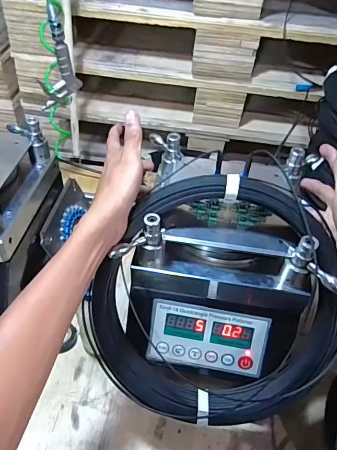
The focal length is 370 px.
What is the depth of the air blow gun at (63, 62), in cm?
71.1
